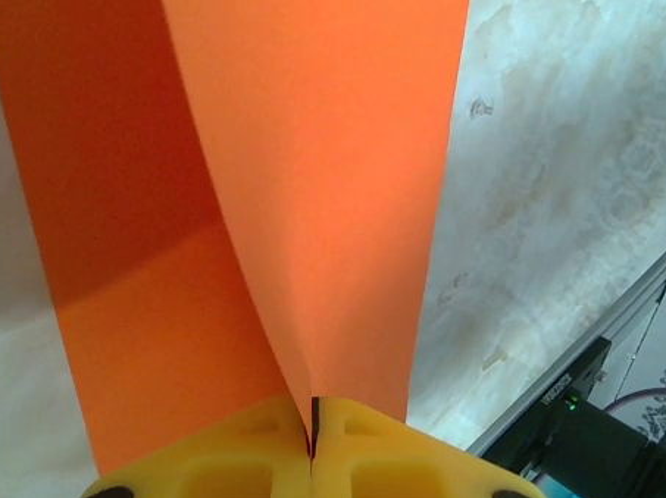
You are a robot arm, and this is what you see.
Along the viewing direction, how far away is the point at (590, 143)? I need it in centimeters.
27.0 cm
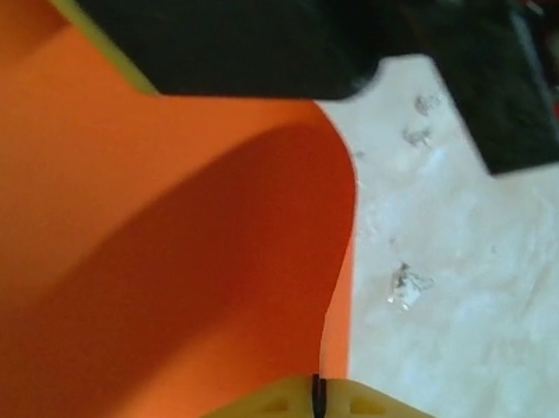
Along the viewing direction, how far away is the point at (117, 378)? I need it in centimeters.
12.6 cm
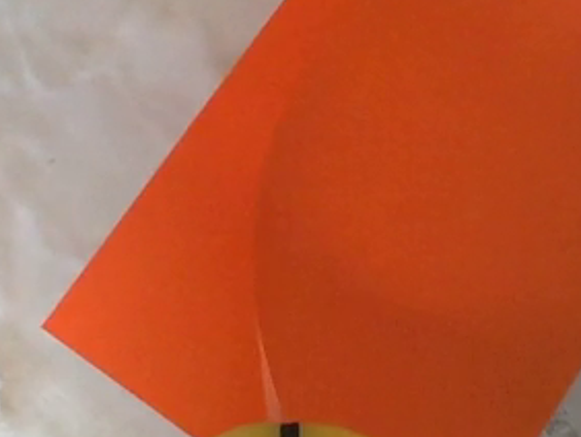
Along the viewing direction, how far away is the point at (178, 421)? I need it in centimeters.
16.6 cm
